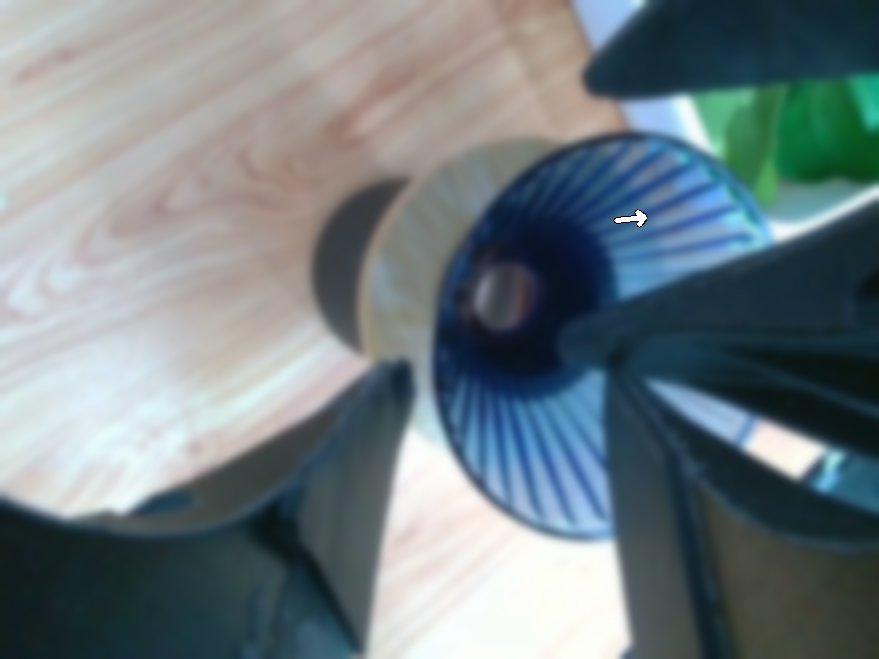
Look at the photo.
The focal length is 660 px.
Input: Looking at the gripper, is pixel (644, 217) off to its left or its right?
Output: right
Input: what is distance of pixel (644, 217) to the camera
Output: roughly 0.179 m
